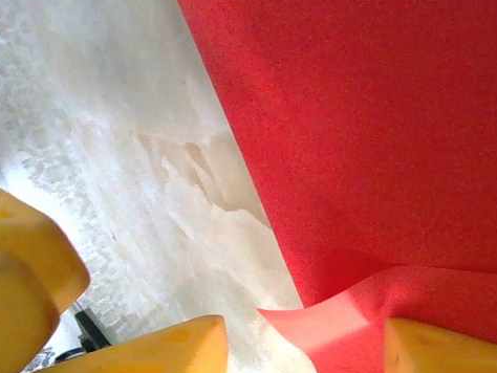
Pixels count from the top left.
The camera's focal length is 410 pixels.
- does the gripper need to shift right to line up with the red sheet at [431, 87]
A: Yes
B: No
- A
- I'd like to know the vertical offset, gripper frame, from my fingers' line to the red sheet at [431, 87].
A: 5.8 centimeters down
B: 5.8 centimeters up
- B
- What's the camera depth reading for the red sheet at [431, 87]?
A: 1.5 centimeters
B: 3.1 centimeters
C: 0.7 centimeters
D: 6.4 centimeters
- D
